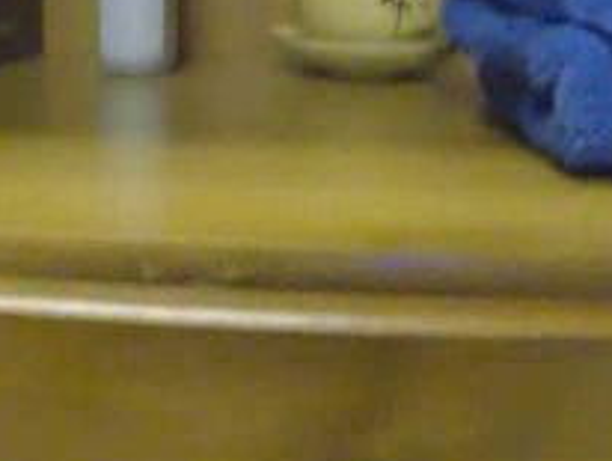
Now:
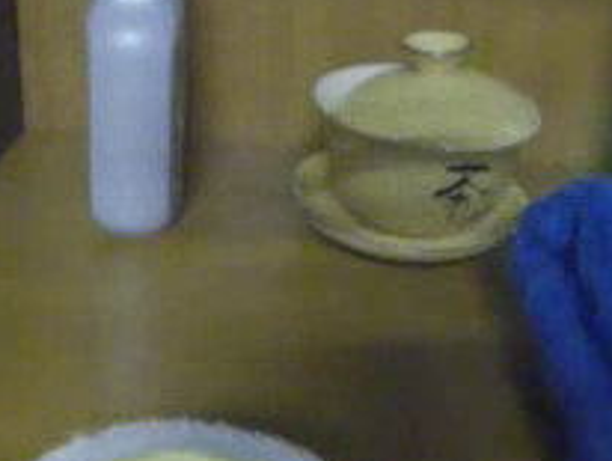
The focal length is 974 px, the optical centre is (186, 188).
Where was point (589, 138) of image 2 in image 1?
hidden
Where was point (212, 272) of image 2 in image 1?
[204, 99]
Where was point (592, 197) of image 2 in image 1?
out of view
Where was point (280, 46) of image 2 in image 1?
out of view
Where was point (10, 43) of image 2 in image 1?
out of view
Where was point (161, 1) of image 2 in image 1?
out of view
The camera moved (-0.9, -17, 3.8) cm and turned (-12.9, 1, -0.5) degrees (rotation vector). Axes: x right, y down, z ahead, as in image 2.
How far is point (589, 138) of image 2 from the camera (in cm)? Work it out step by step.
Same point in image 1: hidden, so can't triangulate
Depth ≈ 41.1 cm
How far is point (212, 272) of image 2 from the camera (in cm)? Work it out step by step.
Same point in image 1: (204, 99)
Lens distortion: too large to triangulate
Depth ≈ 33.4 cm
